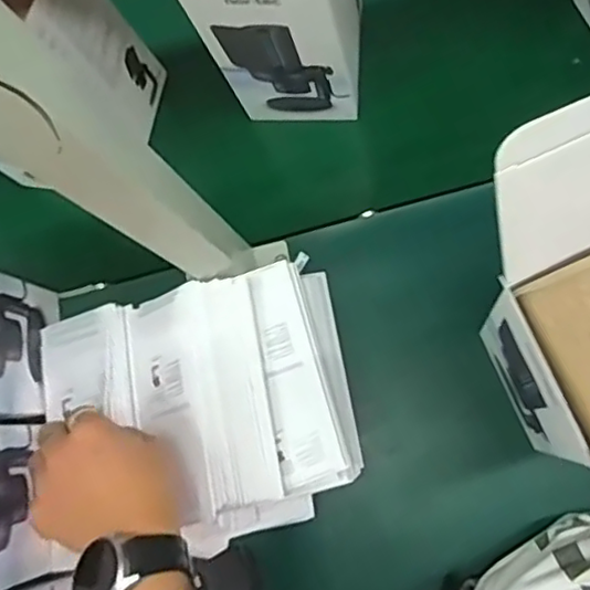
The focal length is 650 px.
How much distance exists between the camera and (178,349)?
1.955 feet

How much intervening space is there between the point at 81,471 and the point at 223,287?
17.0 centimetres

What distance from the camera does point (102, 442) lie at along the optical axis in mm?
524

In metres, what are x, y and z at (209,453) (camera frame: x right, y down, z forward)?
(-0.060, 0.120, 0.570)

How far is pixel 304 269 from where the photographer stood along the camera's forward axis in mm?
647

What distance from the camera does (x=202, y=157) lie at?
0.831 metres

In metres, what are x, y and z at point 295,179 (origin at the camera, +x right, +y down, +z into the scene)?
(0.005, -0.155, 0.855)

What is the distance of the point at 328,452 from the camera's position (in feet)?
1.866

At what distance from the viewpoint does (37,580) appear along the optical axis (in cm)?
59.1

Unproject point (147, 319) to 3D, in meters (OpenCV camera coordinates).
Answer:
(-0.124, 0.016, 0.633)

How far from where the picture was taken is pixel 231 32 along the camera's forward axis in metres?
0.543

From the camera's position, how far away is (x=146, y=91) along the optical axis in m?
0.693

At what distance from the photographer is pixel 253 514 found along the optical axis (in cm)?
59.7
